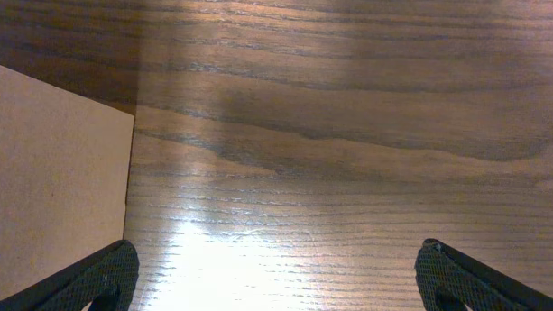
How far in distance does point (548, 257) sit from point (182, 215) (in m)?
0.191

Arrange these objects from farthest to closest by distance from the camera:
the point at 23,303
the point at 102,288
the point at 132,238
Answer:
the point at 132,238
the point at 102,288
the point at 23,303

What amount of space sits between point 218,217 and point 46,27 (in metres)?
0.135

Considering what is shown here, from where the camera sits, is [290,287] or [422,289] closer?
[422,289]

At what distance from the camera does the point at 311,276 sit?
150mm

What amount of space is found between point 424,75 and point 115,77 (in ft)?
0.535

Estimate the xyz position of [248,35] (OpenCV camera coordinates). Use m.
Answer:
(-0.015, -0.063, 0.154)

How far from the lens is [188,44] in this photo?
15.3cm

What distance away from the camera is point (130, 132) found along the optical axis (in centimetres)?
14.9

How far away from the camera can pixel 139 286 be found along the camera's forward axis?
148mm

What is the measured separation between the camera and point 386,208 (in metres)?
0.152

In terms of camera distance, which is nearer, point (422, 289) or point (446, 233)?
point (422, 289)

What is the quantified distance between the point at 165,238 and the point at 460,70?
0.584ft

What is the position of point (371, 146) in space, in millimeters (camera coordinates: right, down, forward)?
(49, -5, 153)

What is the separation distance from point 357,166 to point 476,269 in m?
0.084

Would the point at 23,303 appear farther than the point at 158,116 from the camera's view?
No

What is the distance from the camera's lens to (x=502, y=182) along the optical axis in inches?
6.06

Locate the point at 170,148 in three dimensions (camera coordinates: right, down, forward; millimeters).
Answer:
(-55, -4, 151)

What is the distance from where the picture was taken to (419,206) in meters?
0.153

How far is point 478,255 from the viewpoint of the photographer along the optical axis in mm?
152

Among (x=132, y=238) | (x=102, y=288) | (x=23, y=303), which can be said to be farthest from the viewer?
(x=132, y=238)

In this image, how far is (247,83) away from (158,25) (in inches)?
2.22

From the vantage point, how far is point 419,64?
155mm
